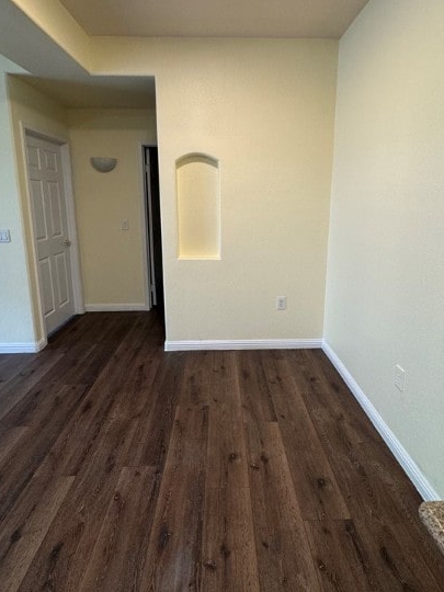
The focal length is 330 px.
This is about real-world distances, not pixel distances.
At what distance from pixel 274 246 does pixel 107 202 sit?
220 cm

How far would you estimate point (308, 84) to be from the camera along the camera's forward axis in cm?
250

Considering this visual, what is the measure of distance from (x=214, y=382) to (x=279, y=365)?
0.61 m

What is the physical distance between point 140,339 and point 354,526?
247 cm

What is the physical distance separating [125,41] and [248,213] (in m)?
1.68

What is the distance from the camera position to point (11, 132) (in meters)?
2.68

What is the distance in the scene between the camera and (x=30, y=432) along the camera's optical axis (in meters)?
2.18

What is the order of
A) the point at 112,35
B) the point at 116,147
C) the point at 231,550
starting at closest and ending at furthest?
the point at 231,550
the point at 112,35
the point at 116,147

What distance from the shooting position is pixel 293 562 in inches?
55.5

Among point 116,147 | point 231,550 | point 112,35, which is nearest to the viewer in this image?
point 231,550

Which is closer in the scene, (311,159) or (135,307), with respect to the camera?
(311,159)

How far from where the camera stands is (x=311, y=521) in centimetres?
156

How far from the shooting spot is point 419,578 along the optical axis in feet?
4.41

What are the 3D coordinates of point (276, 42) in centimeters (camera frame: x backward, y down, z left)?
(-240, -205, -44)

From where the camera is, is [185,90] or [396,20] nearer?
[396,20]

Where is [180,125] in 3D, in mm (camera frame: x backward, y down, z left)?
(-2582, -1426, 343)

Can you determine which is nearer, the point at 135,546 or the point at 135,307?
the point at 135,546

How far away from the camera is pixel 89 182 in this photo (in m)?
3.80

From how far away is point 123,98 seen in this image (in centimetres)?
312

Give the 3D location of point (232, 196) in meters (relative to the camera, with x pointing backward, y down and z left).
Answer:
(-2.76, -0.88, -0.10)

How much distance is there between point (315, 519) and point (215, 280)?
189 centimetres

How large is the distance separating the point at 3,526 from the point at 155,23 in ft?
10.2

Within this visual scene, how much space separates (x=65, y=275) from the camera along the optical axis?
12.9 ft
